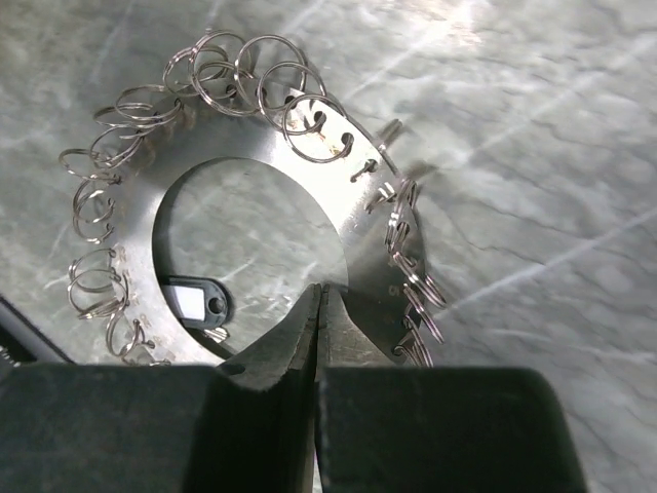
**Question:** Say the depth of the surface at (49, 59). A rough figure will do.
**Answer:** 0.17 m.

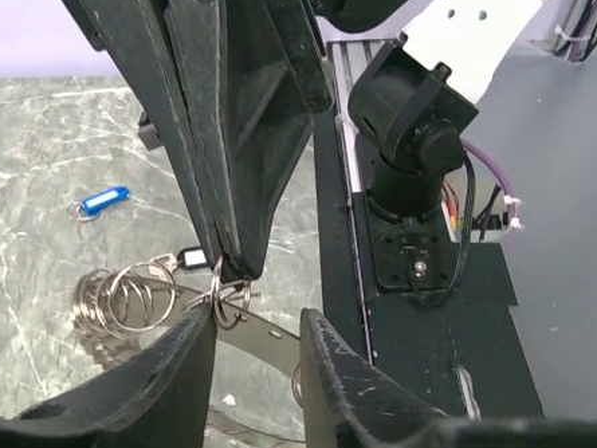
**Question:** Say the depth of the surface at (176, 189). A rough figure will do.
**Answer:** 0.52 m.

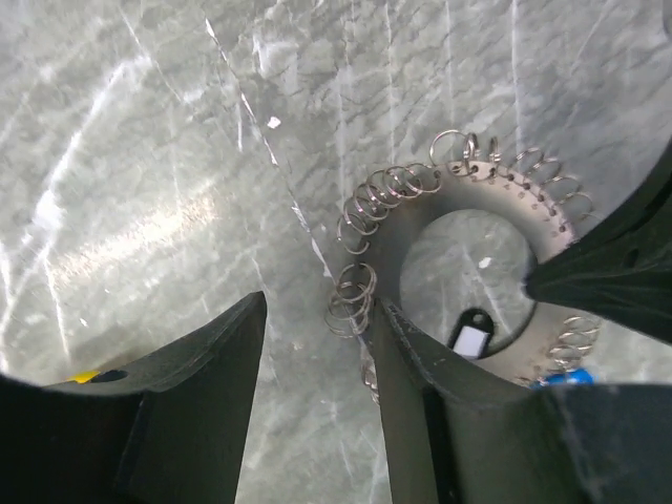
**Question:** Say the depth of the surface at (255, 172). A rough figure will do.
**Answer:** 0.22 m.

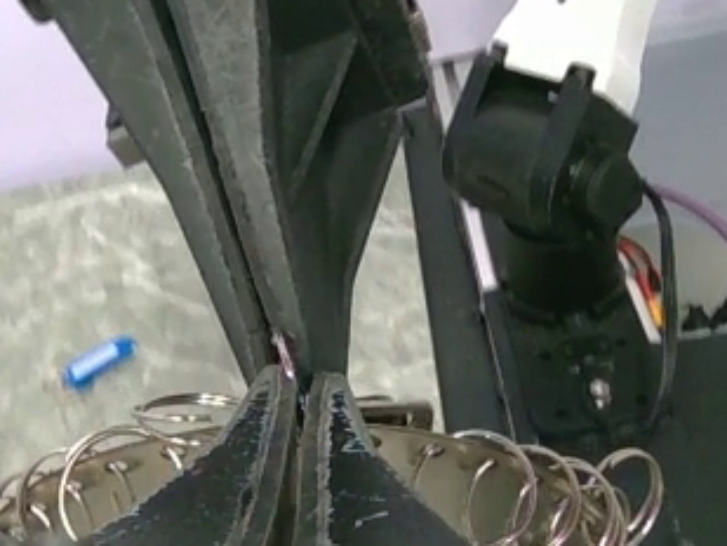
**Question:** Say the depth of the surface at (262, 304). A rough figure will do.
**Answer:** 0.16 m.

